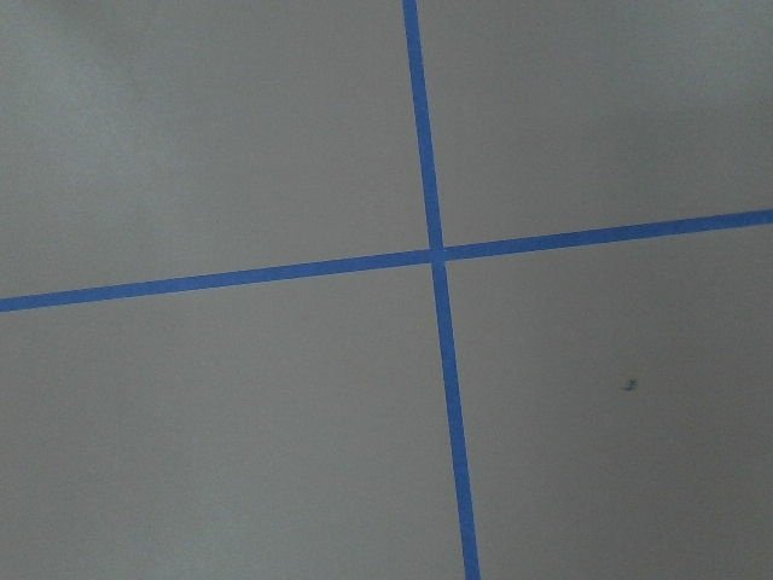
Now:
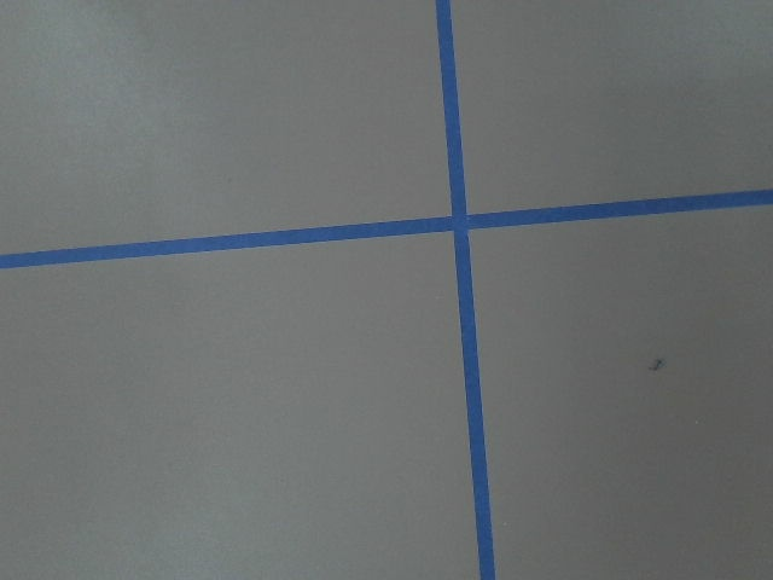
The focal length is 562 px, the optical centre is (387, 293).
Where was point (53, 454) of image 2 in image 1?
[53, 490]
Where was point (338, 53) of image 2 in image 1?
[318, 99]
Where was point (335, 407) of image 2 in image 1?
[323, 436]
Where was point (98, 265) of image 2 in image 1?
[94, 305]
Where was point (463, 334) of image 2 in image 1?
[444, 361]
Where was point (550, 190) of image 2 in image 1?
[521, 221]
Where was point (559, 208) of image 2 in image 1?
[531, 238]
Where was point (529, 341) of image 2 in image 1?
[507, 366]
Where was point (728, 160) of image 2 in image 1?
[689, 187]
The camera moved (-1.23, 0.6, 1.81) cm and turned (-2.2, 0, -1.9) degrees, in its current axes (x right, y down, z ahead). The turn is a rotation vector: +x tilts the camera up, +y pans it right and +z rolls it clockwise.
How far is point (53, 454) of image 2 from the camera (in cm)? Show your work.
In image 1: (53, 490)
Lens distortion: small
Without the rotation = (53, 490) rotated by (2.2, 0, 1.9) degrees = (51, 455)
Parallax in x = 51 - 53 = -2 px, too small to triangulate
Depth ≈ 40.1 cm
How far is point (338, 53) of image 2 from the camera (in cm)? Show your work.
In image 1: (318, 99)
Lens distortion: small
Without the rotation = (318, 99) rotated by (2.2, 0, 1.9) degrees = (324, 72)
Parallax in y = 72 - 53 = 19 px
Pixels from centre = 72 - 293 = -221 px
Depth = (focal length · move down - pixels from centre · move ahead) / parallax = (562 · 0.6 - (-221) · 1.81) / 19 = (337.2 - (-400.01)) / 19 = 737.21 / 19 = 38.8 cm
